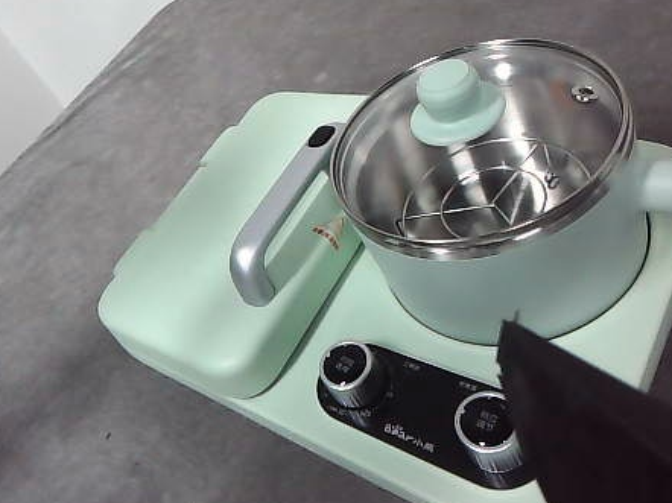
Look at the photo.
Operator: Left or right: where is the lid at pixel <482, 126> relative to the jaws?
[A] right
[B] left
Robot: [A]
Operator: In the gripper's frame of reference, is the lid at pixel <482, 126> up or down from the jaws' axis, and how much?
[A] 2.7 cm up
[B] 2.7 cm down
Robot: [B]
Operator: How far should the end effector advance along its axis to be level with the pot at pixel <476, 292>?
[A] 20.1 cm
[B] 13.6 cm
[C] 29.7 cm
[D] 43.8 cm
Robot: [A]
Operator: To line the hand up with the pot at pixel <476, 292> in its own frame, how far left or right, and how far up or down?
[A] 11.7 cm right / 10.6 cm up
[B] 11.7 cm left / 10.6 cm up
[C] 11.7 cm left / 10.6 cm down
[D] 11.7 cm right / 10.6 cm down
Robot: [D]
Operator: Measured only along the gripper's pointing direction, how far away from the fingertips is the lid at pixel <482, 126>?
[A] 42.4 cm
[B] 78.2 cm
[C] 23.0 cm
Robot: [C]
